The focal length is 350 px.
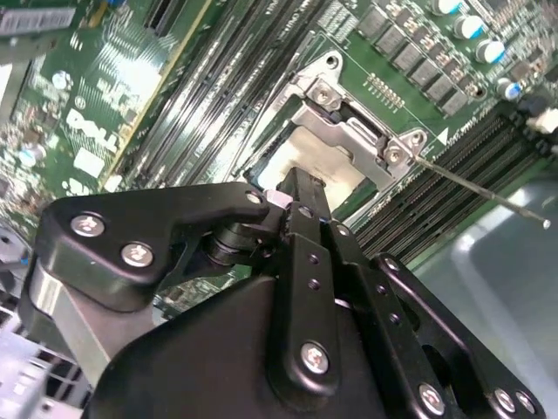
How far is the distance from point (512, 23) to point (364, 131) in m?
0.074

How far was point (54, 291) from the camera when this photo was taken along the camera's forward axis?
6.8cm

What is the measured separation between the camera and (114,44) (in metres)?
0.153

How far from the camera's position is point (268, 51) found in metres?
0.152

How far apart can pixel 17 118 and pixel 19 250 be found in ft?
0.327

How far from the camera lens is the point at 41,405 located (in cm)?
17.0

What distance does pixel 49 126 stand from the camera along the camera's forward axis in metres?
0.172

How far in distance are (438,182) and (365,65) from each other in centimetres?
7.3

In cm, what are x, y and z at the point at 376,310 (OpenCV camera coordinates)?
(2.4, 2.5, 8.4)

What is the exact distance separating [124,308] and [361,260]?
0.242 ft

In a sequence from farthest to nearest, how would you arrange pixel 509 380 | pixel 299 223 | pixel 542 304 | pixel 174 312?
pixel 174 312, pixel 542 304, pixel 299 223, pixel 509 380

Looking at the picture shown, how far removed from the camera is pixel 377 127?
6.51 inches

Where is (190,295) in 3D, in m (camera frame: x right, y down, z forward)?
(-0.059, 0.059, 0.232)

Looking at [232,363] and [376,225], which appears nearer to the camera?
[232,363]

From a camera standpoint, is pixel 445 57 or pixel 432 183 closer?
pixel 445 57

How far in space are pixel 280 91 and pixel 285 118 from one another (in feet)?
0.042

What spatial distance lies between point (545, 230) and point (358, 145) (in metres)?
0.101

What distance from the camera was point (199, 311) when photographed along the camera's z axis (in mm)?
70

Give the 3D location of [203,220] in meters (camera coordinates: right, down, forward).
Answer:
(-0.020, 0.003, 0.093)

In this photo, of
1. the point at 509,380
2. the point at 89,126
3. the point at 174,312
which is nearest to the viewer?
the point at 509,380

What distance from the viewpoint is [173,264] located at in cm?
9.5

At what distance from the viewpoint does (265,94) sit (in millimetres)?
161

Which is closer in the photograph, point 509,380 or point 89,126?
point 509,380
